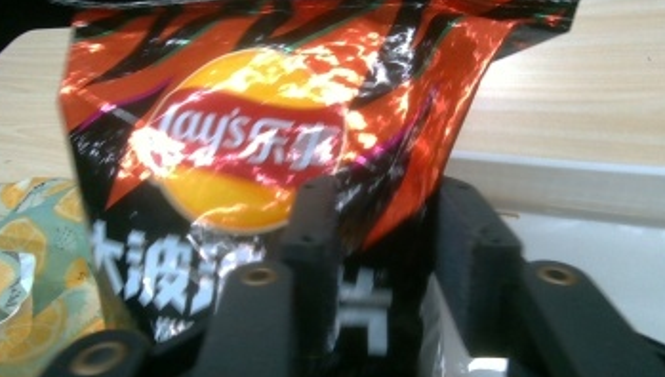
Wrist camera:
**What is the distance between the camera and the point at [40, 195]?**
31.6 centimeters

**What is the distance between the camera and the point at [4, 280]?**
25.4 centimeters

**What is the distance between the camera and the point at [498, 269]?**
7.4 centimeters

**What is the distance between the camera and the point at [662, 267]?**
20.9 centimeters

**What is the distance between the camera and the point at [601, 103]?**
27.1 centimeters

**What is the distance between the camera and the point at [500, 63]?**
31.3 centimeters

